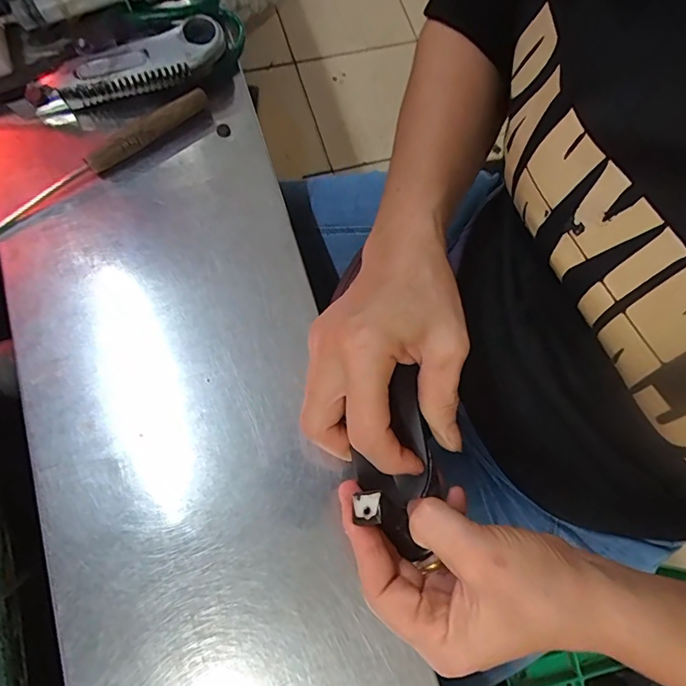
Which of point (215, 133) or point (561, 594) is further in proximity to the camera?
point (215, 133)

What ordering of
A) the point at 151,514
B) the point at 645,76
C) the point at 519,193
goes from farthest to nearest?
the point at 151,514 > the point at 519,193 > the point at 645,76

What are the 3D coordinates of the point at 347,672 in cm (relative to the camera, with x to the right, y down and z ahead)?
(0.3, 18.8, 24.5)

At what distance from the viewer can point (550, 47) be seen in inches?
8.83

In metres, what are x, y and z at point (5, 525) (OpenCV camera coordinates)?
(-0.212, 0.116, 0.287)

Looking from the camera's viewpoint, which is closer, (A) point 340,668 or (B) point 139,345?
(A) point 340,668

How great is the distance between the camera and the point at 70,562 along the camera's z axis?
26.4 centimetres

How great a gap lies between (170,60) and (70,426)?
0.887 ft

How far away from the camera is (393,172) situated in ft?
1.014

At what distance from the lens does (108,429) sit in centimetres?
28.9

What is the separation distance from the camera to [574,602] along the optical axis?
7.09 inches

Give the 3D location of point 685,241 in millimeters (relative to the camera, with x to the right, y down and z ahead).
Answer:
(133, -39, 176)

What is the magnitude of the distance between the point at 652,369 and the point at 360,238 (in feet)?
0.955

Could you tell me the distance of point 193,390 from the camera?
11.78 inches

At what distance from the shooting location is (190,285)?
12.86 inches

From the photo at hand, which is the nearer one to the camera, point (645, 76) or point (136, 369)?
point (645, 76)

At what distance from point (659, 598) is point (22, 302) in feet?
1.350

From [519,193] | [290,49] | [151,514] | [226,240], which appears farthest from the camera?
[290,49]

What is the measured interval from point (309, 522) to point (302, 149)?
4.199 feet

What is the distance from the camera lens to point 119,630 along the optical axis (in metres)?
0.250

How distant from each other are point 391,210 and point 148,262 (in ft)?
0.568

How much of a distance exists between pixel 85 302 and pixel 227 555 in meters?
0.190

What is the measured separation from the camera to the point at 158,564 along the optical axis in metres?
0.262
